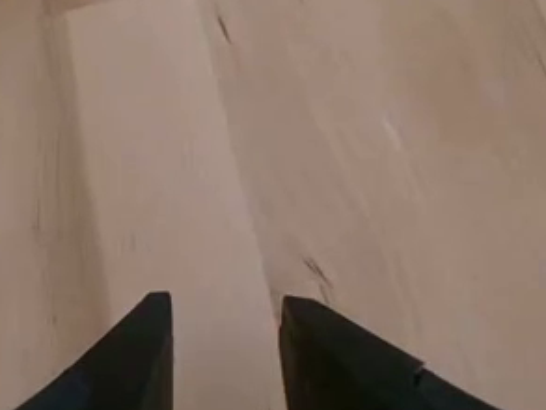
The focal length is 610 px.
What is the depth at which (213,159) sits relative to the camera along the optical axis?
0.545 feet

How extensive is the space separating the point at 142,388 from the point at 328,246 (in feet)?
0.321

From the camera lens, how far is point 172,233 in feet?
0.523

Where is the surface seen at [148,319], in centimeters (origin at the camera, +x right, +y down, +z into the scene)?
(-1.9, 1.7, 9.0)

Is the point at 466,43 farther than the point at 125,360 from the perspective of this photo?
Yes

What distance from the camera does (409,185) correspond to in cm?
16.6

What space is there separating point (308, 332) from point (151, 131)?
95 millimetres

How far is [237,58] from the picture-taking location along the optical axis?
176 mm

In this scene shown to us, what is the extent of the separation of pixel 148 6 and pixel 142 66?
0.067ft

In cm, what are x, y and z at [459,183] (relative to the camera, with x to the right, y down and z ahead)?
(4.7, -0.6, 16.7)

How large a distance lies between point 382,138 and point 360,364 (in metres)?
0.100

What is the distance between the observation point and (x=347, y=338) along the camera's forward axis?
3.47 inches

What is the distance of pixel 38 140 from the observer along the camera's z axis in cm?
16.6

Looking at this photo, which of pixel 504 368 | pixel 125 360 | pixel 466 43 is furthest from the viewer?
pixel 466 43

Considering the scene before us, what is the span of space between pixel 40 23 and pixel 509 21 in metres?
0.137

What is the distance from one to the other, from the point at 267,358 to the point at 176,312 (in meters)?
0.026

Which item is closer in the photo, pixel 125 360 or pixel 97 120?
pixel 125 360

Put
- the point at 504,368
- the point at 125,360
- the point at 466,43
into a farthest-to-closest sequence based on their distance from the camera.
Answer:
1. the point at 466,43
2. the point at 504,368
3. the point at 125,360

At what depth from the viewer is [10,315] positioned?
151mm

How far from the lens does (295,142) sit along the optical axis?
0.169 metres

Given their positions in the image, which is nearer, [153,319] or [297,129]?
[153,319]

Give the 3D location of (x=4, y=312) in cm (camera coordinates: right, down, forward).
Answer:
(-7.1, 2.8, 15.1)

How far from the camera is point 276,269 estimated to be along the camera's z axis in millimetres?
158
